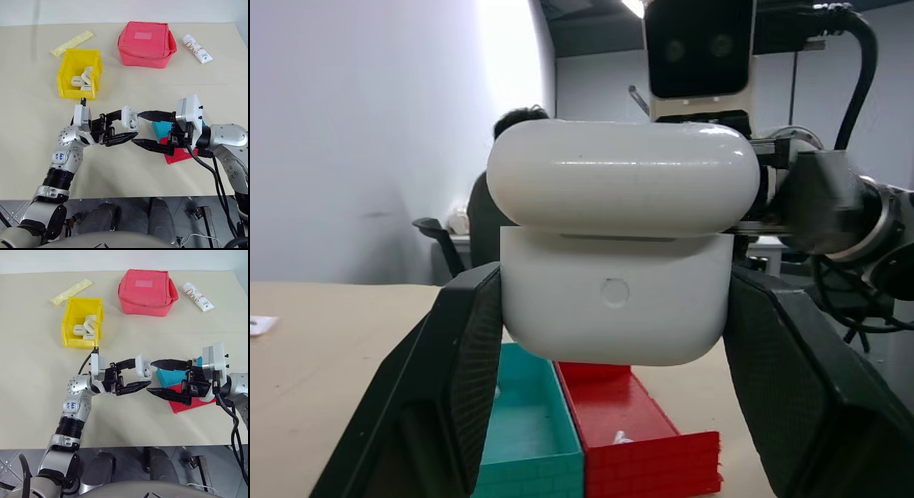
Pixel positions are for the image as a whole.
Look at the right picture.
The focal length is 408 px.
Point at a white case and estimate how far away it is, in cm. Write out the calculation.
Pixel: (617, 254)
Endpoints: (502, 292), (726, 301)
Size in the image = √((726 − 502)² + (301 − 292)²) = 224 px
Actual size ≈ 4.9 cm
Distance from the camera = focal length × actual size / size in the image = 408 × 4.9 / 224 = 8.9 cm
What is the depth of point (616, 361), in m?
0.089
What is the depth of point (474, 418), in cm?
7.1
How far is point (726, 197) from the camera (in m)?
0.076
